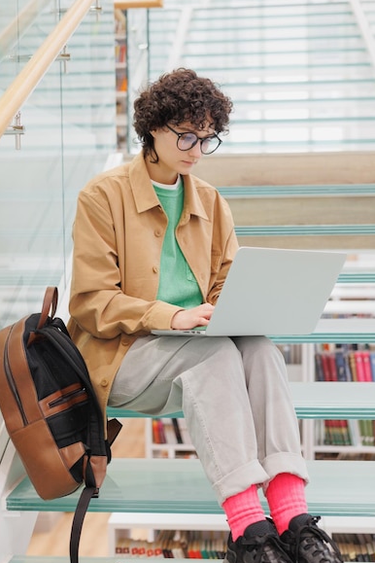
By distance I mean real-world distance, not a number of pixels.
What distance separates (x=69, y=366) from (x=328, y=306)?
174 cm

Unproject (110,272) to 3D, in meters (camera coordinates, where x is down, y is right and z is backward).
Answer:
(-0.02, -0.17, -1.78)

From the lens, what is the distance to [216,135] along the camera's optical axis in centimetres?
186

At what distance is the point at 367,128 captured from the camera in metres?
4.67

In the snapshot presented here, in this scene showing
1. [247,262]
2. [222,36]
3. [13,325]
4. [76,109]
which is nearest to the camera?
[247,262]

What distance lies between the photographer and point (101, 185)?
6.08ft

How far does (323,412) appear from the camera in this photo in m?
1.94

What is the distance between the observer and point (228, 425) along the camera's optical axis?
58.3 inches

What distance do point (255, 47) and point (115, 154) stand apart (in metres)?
2.55

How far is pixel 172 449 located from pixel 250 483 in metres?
3.42

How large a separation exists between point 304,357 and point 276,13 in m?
2.67

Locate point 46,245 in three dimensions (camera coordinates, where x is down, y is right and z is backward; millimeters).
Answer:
(-101, -398, -2289)

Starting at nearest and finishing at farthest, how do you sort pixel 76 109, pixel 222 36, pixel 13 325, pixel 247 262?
pixel 247 262 → pixel 13 325 → pixel 76 109 → pixel 222 36

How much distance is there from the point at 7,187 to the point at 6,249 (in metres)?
0.15

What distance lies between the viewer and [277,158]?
3060 mm

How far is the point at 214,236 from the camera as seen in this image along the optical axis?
205cm

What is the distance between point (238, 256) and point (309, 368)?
3199mm

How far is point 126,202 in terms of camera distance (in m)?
1.85

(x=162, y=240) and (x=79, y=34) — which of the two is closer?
(x=162, y=240)

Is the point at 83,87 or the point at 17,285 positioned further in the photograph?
the point at 83,87

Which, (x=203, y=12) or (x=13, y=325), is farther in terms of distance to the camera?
(x=203, y=12)

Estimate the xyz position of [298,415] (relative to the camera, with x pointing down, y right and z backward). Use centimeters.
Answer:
(32, 26, -193)

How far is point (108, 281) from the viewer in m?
1.77
